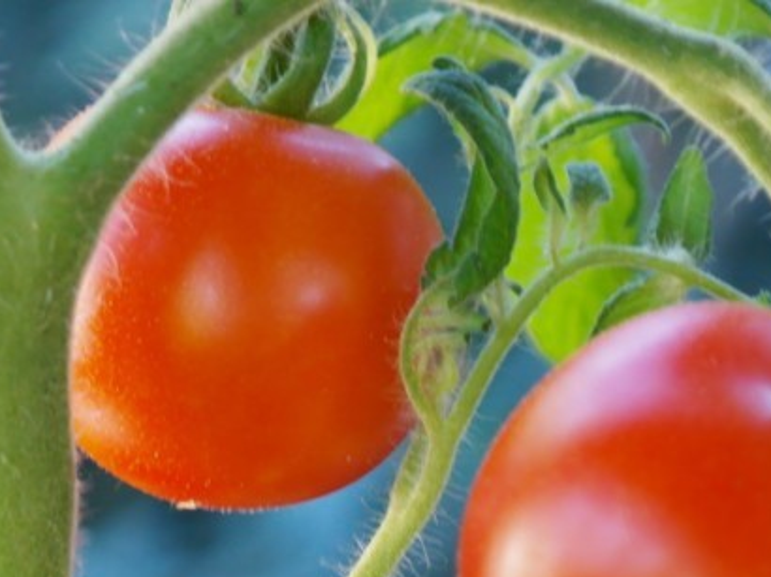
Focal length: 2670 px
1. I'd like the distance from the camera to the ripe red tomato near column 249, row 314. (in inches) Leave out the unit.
8.2
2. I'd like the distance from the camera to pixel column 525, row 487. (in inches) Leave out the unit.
6.8
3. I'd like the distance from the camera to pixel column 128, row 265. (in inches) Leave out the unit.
8.3
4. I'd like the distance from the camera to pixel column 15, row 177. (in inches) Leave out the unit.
7.3
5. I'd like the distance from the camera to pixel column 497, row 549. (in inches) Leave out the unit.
6.8
